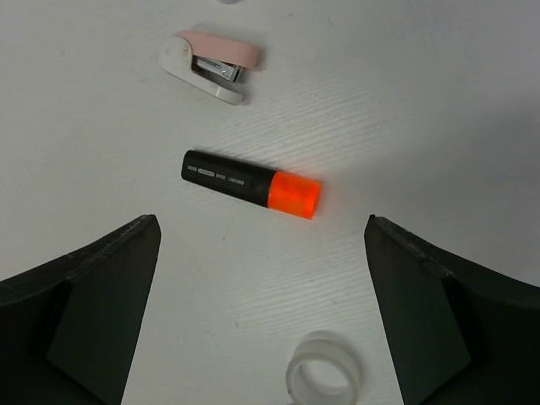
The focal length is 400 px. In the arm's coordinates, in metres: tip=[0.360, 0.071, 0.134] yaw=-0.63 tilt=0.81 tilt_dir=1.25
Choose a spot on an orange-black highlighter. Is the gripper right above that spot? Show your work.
Orange-black highlighter: at (248, 183)
Where the gripper would land: (320, 183)
Gap right in the image ≈ -0.049 m
Gap up in the image ≈ 0.000 m
Image right, in the arm's axes = (cos(yaw), sin(yaw)) = (cos(-0.63), sin(-0.63)) = (0.808, -0.589)
Image up, in the arm's axes = (-sin(yaw), cos(yaw)) = (0.589, 0.808)
Move = gap right × image right + gap up × image up = -0.049 × (0.808, -0.589) + 0.000 × (0.589, 0.808) = (-0.040, 0.029) m
New position = tip + move = (0.360, 0.071) + (-0.040, 0.029) = (0.320, 0.100) m
Distance to move = √((-0.040)² + 0.029²) = 0.049 m
Lined up (within 0.02 m)? 0.049 ≥ 0.02, so no
